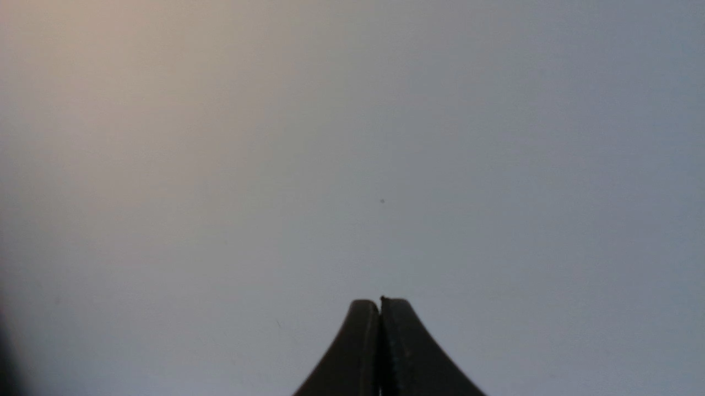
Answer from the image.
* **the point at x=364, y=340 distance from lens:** 9.3 cm
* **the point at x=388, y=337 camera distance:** 9.6 cm
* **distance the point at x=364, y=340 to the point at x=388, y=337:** 0.5 cm
